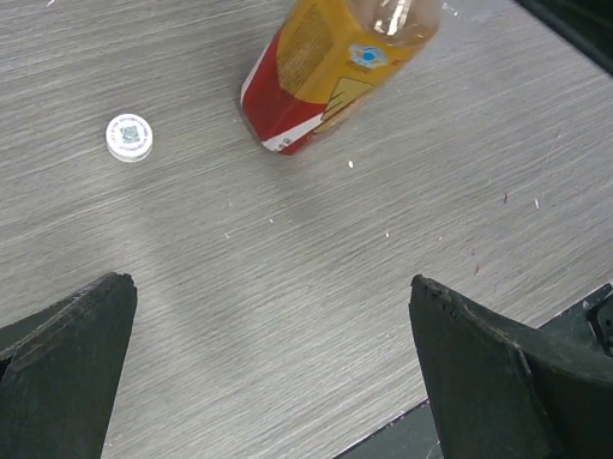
If a ripple spread out evenly in all directions from the camera, which object would it pass first, the bottle near (366, 14) or the white cap near (128, 132)?
the bottle

Is the strip of image to the left of the white cap near (128, 132) wider than the strip to its right?
no

If a laser pointer held at the white cap near (128, 132) put its dot on the bottle near (366, 14), in which direction across the image was it shining, left or right?
right

If the items were listed from top to bottom as they appear in the image, would the bottle near (366, 14) come before the white cap near (128, 132)?
yes

